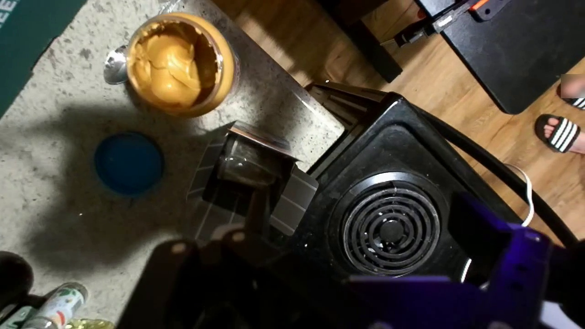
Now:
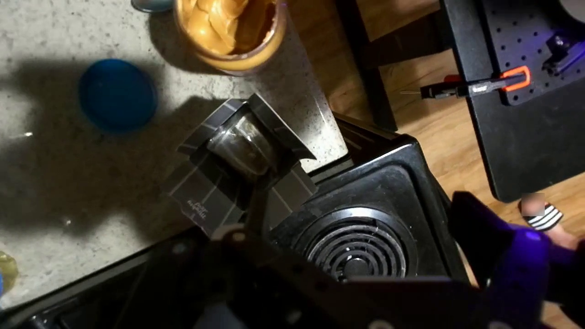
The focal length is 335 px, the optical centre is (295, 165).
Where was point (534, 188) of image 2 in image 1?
[541, 90]
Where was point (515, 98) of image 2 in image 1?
[487, 11]
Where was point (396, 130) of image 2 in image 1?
[402, 71]
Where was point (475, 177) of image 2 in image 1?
hidden
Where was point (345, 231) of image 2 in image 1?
[367, 202]
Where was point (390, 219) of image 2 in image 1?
[406, 175]
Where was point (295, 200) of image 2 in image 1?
[303, 198]
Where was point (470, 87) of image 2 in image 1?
[435, 24]
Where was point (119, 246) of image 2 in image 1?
hidden
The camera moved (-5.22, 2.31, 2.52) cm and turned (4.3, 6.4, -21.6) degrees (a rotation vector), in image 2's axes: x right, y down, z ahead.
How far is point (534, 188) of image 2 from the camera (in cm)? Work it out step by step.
Match in image 1: (541, 90)
Lens distortion: small
Without the rotation = (541, 90) rotated by (-4.3, -6.4, 21.6) degrees = (492, 201)
Shift in x = 492 − 534 = -42 px
Pixels from centre = 492 − 295 = 197 px
Depth = (focal length × move right − pixels from centre × move ahead) / shift = (335 × (-5.22) − 197 × 2.52) / (-42) = (-1748.7 − 496.44) / (-42) = -2245.14 / (-42) = 53.5 cm
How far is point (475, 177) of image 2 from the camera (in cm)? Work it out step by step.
Match in image 1: hidden, so can't triangulate
Estimated depth ≈ 147.3 cm
